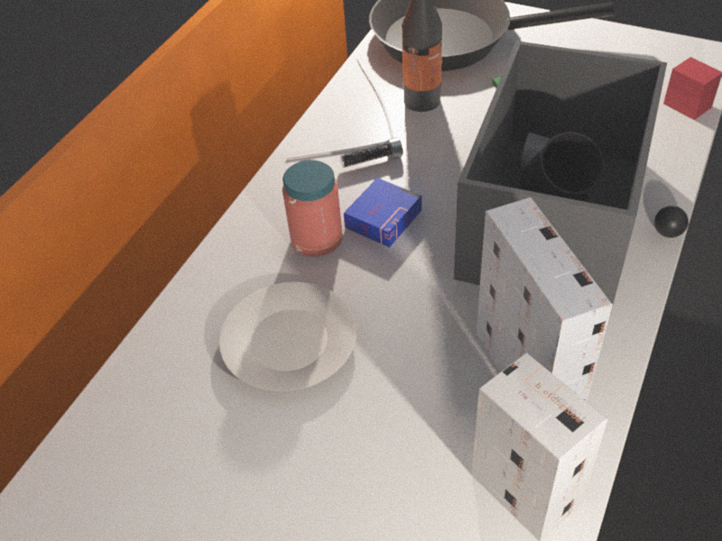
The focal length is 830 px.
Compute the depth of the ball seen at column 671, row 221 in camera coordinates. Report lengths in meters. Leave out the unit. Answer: 1.08
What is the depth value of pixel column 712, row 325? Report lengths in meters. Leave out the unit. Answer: 1.77
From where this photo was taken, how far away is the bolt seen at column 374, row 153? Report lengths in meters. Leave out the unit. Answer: 1.23
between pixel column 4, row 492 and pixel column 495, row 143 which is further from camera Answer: pixel column 495, row 143
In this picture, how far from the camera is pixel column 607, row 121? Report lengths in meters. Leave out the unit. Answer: 1.18
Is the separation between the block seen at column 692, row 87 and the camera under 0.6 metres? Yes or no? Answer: No.
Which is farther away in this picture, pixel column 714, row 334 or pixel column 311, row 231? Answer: pixel column 714, row 334
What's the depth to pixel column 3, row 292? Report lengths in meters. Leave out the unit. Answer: 1.04
